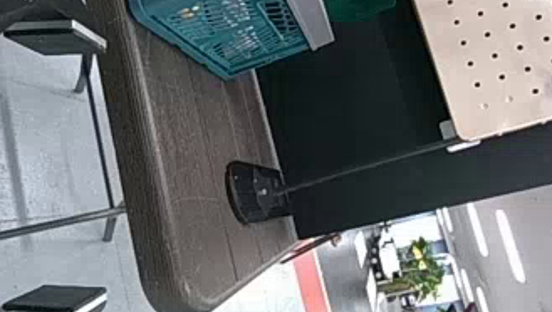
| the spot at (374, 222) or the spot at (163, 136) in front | the spot at (163, 136) |
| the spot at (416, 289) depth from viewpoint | 3899 mm |
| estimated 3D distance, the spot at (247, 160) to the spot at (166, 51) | 187 mm |
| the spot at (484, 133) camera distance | 465 mm |
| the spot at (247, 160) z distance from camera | 505 mm |
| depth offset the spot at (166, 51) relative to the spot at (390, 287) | -3836 mm |
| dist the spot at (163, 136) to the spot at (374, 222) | 379 mm |
